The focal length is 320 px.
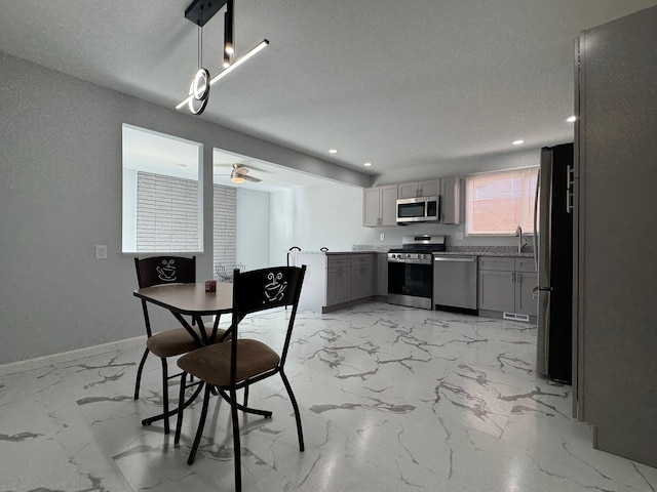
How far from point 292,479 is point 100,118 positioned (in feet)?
10.9

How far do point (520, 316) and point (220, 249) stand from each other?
20.2 ft

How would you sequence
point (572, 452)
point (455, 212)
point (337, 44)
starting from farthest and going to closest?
point (455, 212) > point (337, 44) > point (572, 452)

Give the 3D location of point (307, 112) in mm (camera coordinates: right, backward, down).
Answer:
(-230, -3504, -1463)

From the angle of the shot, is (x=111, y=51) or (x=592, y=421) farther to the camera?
(x=111, y=51)

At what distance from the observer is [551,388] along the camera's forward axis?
2.32 m

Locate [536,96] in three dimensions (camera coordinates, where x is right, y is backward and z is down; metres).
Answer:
(1.97, -3.04, -1.41)

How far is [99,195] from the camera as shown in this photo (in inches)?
116

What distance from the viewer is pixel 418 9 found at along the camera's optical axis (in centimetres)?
196

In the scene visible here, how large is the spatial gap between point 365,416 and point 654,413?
1.36m

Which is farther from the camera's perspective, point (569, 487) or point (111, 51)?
point (111, 51)

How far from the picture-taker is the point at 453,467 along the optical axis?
1.47 meters

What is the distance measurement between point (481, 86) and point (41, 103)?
12.3 ft

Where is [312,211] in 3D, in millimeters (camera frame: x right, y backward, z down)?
(-365, -7371, -790)

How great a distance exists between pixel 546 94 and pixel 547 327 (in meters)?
2.14

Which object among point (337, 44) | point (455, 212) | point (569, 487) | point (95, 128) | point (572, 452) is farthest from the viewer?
point (455, 212)

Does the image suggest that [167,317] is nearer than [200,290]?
No

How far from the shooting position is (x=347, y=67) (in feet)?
8.54

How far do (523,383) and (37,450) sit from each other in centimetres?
299

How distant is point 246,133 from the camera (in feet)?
13.6

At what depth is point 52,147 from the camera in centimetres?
269

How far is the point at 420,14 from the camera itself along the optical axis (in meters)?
2.01

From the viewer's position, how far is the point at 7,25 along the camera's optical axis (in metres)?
2.12
